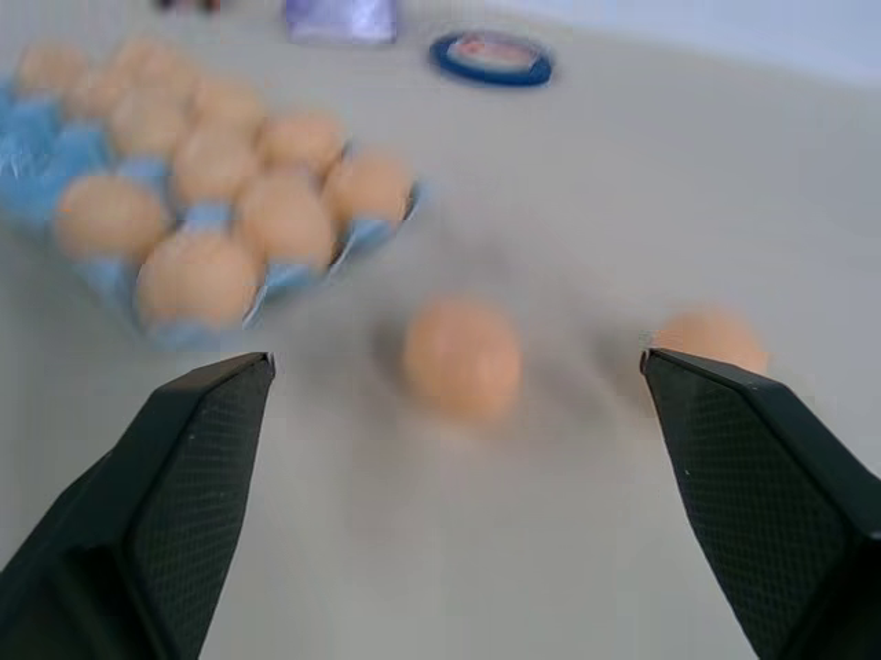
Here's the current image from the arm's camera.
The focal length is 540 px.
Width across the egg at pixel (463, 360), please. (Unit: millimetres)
41 millimetres.
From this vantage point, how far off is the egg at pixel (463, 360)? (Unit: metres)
0.179 metres.
